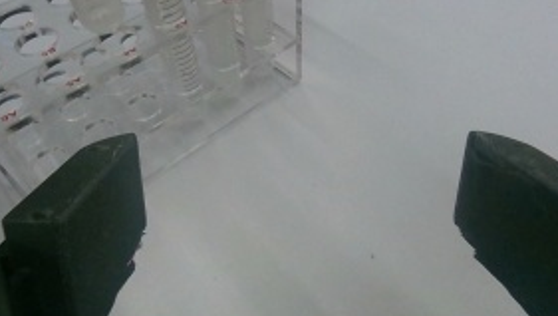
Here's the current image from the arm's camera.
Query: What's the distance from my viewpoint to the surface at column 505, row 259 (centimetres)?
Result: 8.2 centimetres.
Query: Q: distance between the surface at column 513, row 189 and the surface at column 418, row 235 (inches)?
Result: 4.6 inches.
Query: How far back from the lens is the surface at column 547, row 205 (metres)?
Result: 0.071 metres.
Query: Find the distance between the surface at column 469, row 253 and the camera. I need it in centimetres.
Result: 18.3 centimetres.
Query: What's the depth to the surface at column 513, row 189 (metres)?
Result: 0.077 metres.
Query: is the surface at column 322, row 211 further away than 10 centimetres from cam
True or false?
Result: True.
